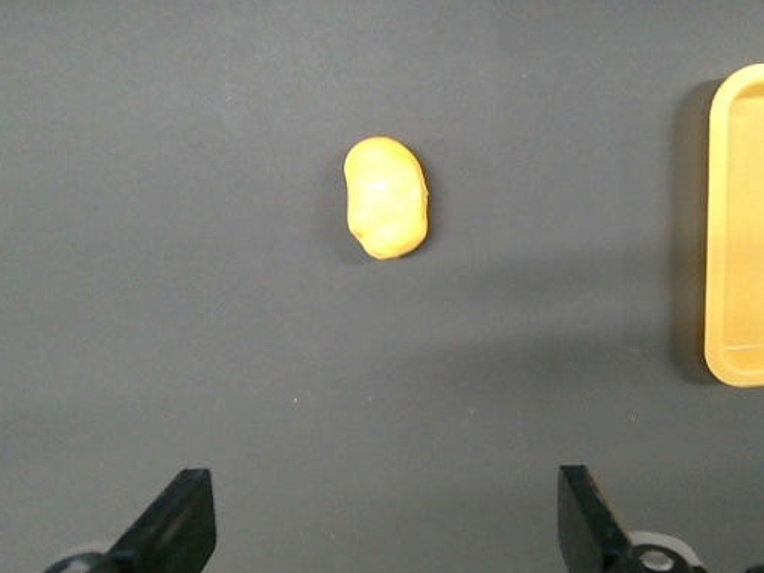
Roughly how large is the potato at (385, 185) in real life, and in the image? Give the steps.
Actual size ~ 9.2 cm
Endpoints: (382, 138), (392, 259)
Apparent size = sqrt((392 - 382)**2 + (259 - 138)**2) = 121 px
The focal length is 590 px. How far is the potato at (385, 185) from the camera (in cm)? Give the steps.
Distance = focal length * actual size / apparent size = 590 * 9.2 / 121 = 44.9 cm
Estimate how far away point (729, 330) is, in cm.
51.5
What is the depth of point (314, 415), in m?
0.533
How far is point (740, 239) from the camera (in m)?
0.496
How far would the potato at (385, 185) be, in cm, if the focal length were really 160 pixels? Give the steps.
Distance = focal length * actual size / apparent size = 160 * 9.2 / 121 = 12.2 cm
